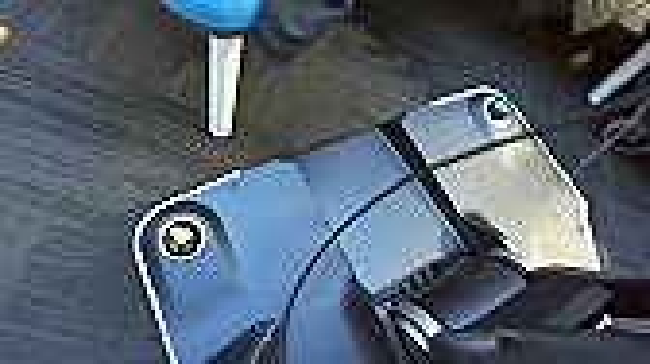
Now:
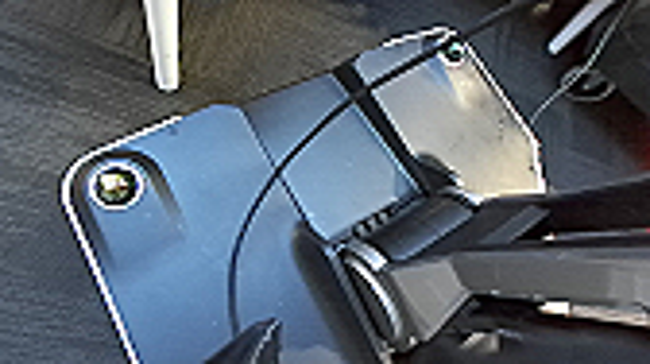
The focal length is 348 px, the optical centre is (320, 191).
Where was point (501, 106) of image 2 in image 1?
[547, 165]
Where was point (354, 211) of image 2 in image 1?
[400, 266]
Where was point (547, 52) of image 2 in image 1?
[588, 102]
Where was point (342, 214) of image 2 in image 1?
[389, 269]
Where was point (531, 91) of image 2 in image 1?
[572, 141]
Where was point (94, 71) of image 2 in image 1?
[155, 118]
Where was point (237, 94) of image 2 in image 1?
[283, 141]
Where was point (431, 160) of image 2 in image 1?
[477, 218]
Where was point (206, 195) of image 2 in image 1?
[263, 248]
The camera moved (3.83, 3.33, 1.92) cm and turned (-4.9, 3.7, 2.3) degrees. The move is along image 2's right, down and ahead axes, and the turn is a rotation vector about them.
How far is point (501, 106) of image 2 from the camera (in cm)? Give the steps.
Match in image 1: (547, 165)
Lens distortion: small
With the camera's turn undone = (547, 165) rotated by (4.9, -3.7, -2.3) degrees = (517, 128)
Disparity in y = 128 - 106 = 22 px
Pixels from centre = 128 - 191 = -63 px
Depth = (focal length · move down - pixels from centre · move ahead) / disparity = (348 · 3.33 - (-63) · 1.92) / 22 = (1158.84 - (-120.96)) / 22 = 1279.8 / 22 = 58.2 cm
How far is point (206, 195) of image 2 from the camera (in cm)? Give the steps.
Match in image 1: (263, 248)
Lens distortion: small
With the camera's turn undone = (263, 248) rotated by (4.9, -3.7, -2.3) degrees = (242, 221)
Disparity in x = 242 - 206 = 36 px
Pixels from centre = 242 - 320 = -78 px
Depth = (focal length · move right - pixels from centre · move ahead) / disparity = (348 · 3.83 - (-78) · 1.92) / 36 = (1332.84 - (-149.76)) / 36 = 1482.6 / 36 = 41.2 cm
